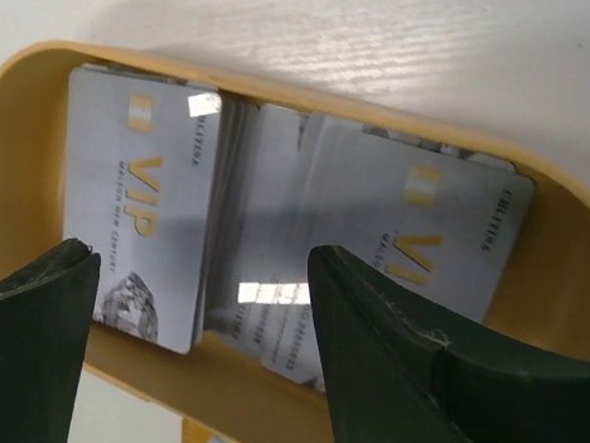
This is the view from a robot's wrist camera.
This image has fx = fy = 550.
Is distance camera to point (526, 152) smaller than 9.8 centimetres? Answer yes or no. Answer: No.
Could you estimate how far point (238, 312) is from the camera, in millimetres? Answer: 188 millimetres.
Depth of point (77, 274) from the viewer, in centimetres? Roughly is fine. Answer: 12 centimetres.
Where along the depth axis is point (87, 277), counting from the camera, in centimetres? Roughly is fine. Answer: 14 centimetres.
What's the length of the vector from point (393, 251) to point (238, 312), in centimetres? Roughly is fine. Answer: 6 centimetres.
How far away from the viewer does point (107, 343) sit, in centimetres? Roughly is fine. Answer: 18 centimetres.
